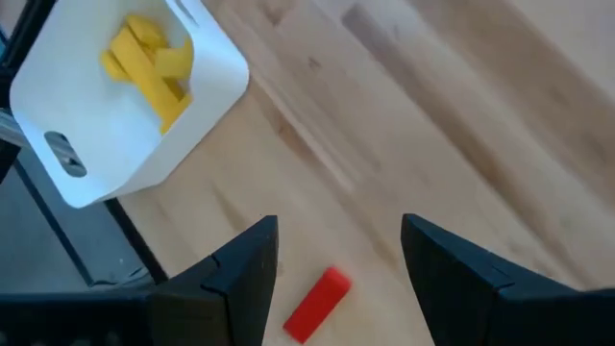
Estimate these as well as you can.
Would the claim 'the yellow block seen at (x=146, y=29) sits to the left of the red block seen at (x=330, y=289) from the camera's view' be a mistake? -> no
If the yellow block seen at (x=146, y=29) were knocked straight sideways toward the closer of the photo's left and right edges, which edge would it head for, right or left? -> left
